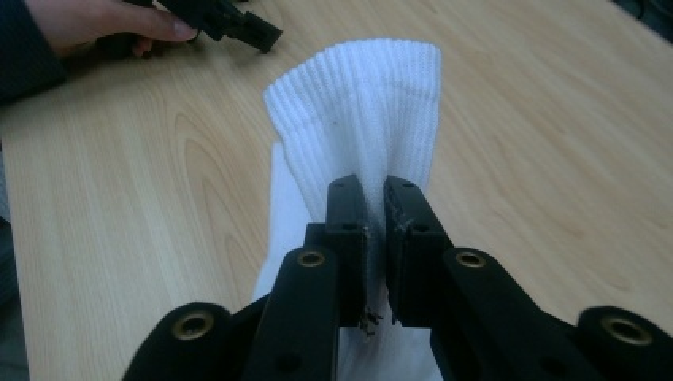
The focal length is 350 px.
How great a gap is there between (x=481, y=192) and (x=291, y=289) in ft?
0.762

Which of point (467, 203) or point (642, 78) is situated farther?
point (642, 78)

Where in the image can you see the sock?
[361, 129]

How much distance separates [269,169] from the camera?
0.859ft

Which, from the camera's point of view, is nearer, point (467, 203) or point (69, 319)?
point (69, 319)

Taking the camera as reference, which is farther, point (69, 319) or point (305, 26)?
point (305, 26)

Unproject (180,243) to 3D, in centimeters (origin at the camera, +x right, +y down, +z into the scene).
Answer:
(-10.5, 3.5, 23.2)

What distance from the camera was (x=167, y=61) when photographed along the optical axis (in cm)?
30.9

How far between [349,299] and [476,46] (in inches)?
13.31

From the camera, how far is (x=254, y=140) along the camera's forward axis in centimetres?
27.4

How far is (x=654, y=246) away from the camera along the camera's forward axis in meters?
0.249

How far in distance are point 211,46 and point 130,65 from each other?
0.238ft

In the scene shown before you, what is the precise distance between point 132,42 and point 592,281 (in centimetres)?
40.7

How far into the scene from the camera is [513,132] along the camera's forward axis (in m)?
0.291

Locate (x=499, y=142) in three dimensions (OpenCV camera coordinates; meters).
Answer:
(0.136, -0.041, 0.285)

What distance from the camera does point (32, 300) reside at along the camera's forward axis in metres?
0.210

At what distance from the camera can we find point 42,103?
0.918 feet

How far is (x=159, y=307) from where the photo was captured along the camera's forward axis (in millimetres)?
212
